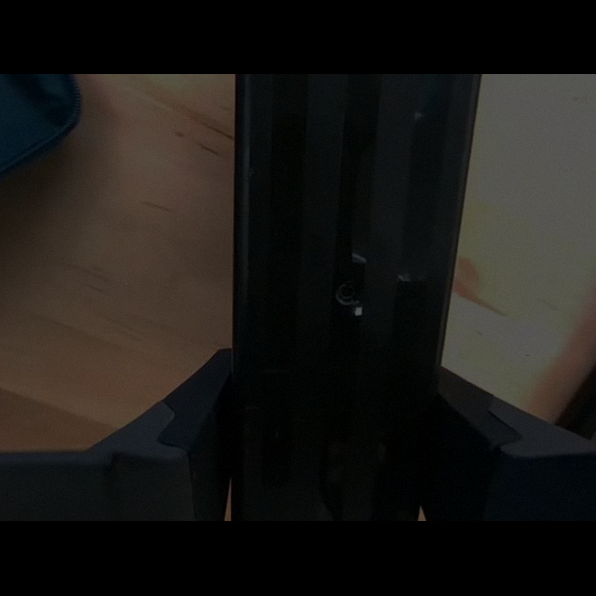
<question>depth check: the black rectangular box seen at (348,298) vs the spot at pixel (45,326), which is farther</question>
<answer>spot at pixel (45,326)</answer>
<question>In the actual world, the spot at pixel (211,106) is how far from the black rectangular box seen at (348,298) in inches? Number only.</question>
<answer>5.2</answer>
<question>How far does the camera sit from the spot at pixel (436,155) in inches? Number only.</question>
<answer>2.7</answer>
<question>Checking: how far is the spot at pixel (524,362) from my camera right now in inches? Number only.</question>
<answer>8.4</answer>
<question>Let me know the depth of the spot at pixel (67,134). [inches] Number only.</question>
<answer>6.4</answer>
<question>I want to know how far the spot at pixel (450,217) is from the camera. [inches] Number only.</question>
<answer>2.8</answer>
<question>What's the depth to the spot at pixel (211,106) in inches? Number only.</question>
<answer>6.5</answer>
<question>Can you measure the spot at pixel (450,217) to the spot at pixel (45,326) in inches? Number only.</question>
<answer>7.3</answer>
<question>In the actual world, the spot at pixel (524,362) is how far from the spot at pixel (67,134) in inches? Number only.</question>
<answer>9.5</answer>
